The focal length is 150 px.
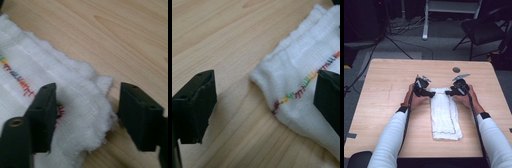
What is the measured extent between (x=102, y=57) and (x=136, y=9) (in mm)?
67

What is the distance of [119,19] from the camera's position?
0.148 meters

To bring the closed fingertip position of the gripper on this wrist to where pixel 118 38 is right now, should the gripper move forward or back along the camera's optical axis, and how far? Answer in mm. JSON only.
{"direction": "forward", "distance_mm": 26}

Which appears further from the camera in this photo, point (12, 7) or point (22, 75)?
point (12, 7)

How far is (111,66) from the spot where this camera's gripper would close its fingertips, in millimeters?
32

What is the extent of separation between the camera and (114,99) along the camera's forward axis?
10.3 centimetres

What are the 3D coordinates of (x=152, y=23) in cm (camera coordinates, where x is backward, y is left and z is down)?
(-14.6, -6.4, -5.7)

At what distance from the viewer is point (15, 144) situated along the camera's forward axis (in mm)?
49

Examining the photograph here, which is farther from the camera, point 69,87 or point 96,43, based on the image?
point 96,43

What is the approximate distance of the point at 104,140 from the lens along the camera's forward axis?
3.92 inches

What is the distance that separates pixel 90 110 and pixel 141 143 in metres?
0.030

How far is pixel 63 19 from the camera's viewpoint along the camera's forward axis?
0.150 meters

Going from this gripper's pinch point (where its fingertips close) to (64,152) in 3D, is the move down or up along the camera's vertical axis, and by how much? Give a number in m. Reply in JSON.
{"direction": "down", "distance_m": 0.030}

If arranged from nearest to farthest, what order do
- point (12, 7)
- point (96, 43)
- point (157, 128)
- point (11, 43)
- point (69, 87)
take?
1. point (157, 128)
2. point (69, 87)
3. point (11, 43)
4. point (96, 43)
5. point (12, 7)

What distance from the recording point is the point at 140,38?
0.138m

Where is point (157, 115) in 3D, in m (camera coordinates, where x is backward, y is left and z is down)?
(-0.066, -0.031, 0.013)

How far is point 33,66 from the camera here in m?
0.102

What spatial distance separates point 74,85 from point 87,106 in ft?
0.053

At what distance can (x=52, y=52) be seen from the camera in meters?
0.120

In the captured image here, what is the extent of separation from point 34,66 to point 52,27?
6.2 cm

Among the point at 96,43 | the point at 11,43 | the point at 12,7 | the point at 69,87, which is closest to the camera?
the point at 69,87

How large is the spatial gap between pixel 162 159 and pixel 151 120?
0.054 ft

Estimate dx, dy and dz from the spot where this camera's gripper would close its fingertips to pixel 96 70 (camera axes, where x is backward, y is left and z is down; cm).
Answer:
(-1.3, -0.8, -1.8)

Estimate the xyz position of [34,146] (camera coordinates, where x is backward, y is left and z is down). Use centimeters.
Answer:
(-6.6, 2.2, 2.8)

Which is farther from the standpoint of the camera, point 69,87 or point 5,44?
point 5,44

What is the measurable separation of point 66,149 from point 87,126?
0.053 feet

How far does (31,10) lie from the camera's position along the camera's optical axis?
0.157 metres
